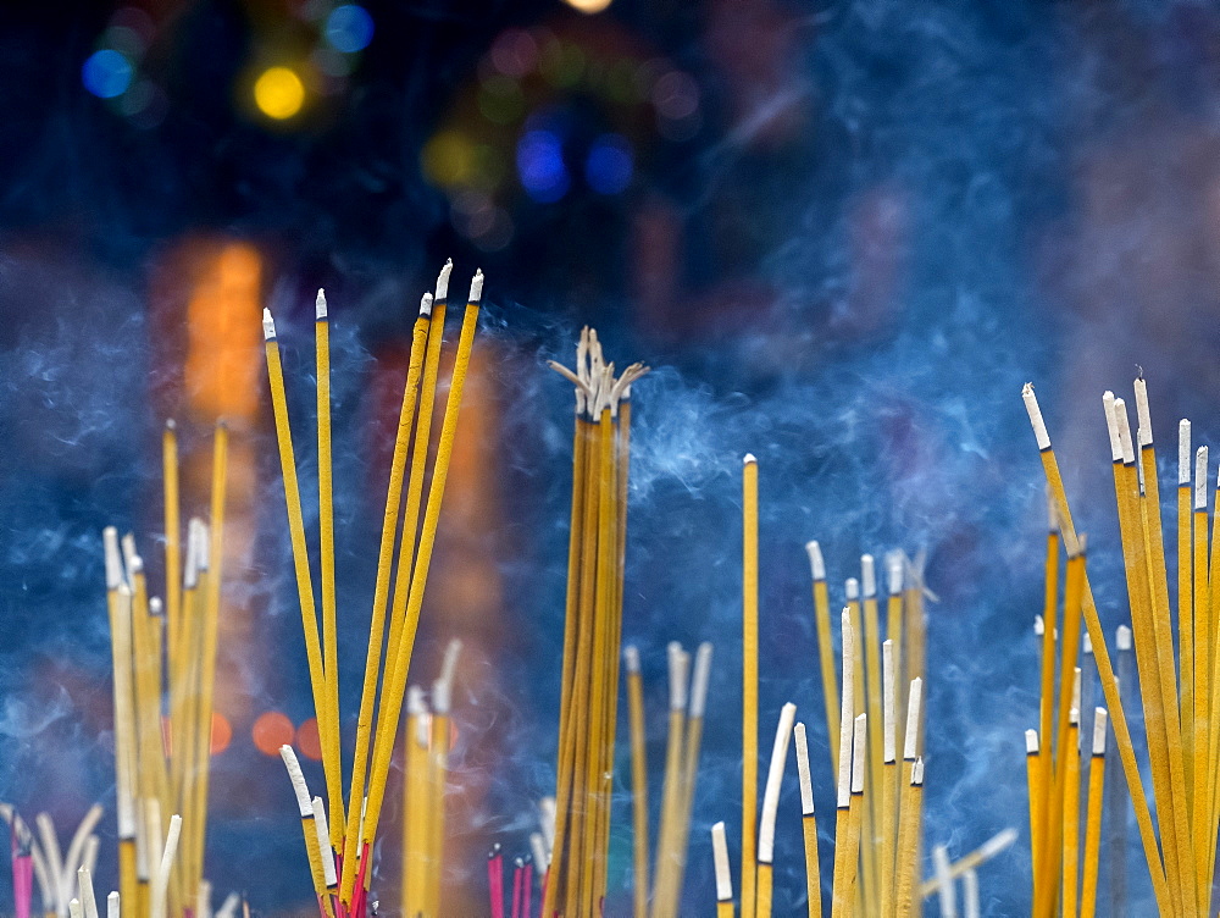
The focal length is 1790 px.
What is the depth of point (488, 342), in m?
0.753
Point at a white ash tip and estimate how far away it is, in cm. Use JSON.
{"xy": [700, 680], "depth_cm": 74.4}
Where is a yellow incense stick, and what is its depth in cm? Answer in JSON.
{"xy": [382, 576], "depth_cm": 70.6}
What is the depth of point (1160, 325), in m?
0.740
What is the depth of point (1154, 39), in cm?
74.4
